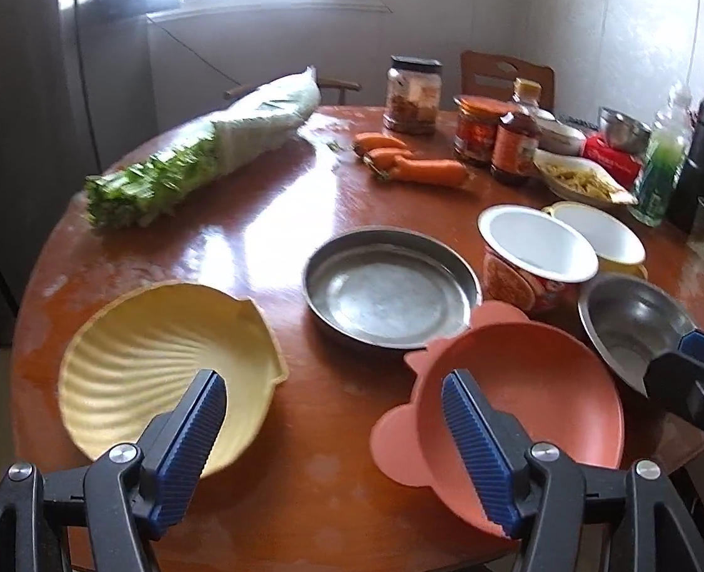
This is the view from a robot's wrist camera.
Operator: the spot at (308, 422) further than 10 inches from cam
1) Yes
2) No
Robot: 2
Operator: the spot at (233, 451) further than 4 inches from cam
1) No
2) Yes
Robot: 2
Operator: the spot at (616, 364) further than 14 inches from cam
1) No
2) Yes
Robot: 1
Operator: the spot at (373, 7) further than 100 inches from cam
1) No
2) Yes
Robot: 1
